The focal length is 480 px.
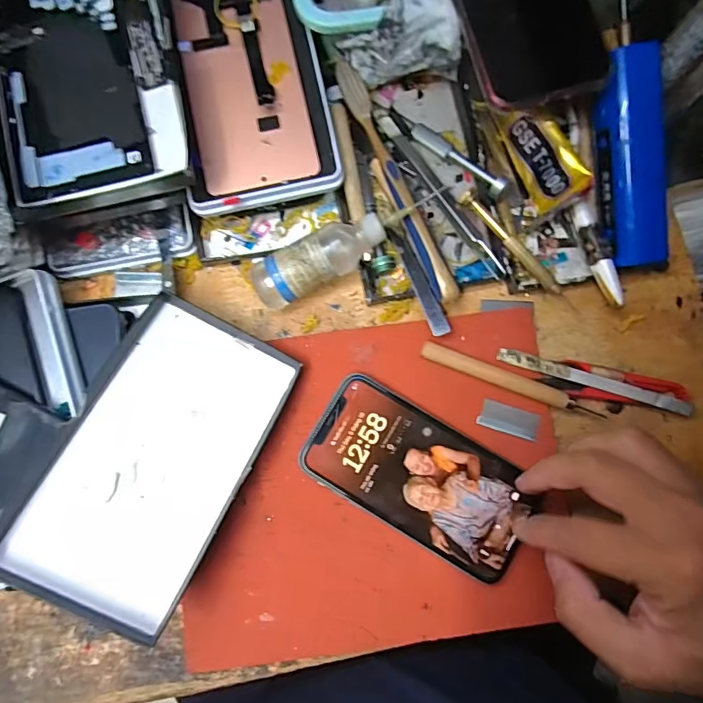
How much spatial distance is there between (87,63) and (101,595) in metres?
0.303

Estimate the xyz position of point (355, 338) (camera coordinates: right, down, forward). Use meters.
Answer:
(0.003, -0.009, 0.333)

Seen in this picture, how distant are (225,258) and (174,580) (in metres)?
0.207

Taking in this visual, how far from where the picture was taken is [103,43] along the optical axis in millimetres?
282

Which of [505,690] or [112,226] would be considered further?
[112,226]

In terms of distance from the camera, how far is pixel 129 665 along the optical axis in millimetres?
303

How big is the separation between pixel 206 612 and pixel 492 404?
228 millimetres

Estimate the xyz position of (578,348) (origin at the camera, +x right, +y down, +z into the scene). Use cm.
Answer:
(15.9, -0.2, 33.5)

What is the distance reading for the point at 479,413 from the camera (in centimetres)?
32.3

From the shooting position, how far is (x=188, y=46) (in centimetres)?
30.8

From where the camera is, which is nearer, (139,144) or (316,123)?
(139,144)

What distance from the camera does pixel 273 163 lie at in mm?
302

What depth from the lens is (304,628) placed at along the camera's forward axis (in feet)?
1.000

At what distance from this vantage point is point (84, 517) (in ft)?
0.891

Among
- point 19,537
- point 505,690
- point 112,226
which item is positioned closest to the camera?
point 19,537

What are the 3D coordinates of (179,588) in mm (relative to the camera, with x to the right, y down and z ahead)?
(-97, 134, 271)

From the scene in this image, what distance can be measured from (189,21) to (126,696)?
0.432m

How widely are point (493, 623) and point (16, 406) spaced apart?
0.320 m

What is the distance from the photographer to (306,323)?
1.096 ft

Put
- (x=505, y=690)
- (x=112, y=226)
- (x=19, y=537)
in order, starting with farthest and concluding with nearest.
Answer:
(x=112, y=226) → (x=505, y=690) → (x=19, y=537)

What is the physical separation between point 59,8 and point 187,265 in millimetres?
162

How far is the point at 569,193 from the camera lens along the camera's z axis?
12.51 inches

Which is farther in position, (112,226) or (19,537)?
(112,226)
